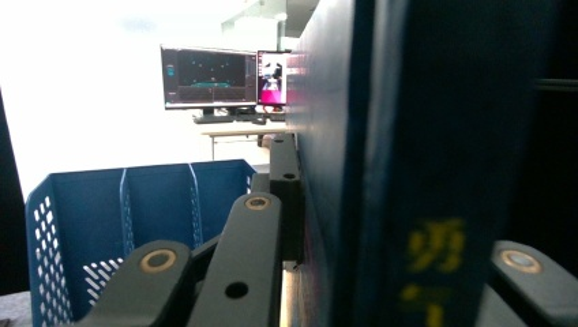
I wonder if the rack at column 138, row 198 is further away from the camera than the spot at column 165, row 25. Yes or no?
no

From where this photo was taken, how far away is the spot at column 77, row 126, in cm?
146.6 cm

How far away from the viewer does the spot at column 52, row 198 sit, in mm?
360 mm

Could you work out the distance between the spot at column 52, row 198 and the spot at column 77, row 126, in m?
1.365 m

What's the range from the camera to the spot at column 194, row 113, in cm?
189.3 cm

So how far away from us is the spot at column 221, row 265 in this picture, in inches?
2.4 in

